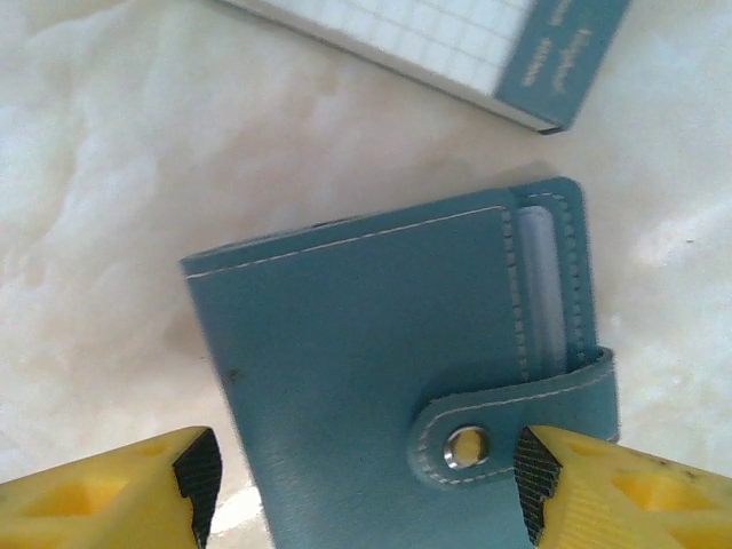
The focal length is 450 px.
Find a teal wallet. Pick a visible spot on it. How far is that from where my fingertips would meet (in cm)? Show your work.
Where the fingertips would meet: at (369, 449), depth: about 9.3 cm
Teal wallet: at (366, 343), depth: about 8.8 cm
Forward = object depth - fingertip depth = 8.8 - 9.3 = -0.5 cm
Right of the fingertips: about -0.1 cm
Down from the fingertips: about -2.3 cm
Total distance = sqrt(forward^2 + right^2 + down^2) = sqrt((-0.5)^2 + (-0.1)^2 + (-2.3)^2) = 2.4 cm
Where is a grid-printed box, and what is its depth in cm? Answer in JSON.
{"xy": [435, 40], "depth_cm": 8.2}
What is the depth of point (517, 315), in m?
0.090
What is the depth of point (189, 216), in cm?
10.0
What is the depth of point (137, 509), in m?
0.064
